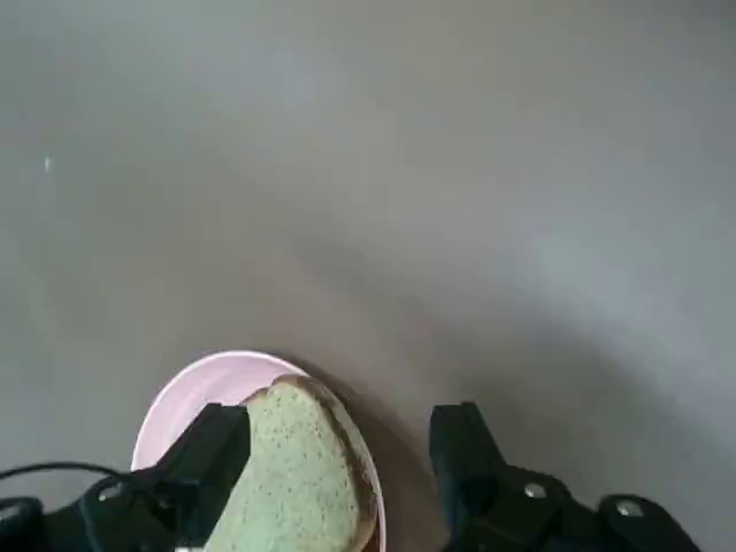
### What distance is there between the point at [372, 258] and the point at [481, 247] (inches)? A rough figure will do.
approx 3 inches

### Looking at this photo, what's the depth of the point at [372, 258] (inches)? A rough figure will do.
Approximately 12 inches.

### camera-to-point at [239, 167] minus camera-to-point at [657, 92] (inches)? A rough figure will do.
by 4 inches

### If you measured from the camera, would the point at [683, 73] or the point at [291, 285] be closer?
Looks like the point at [683, 73].

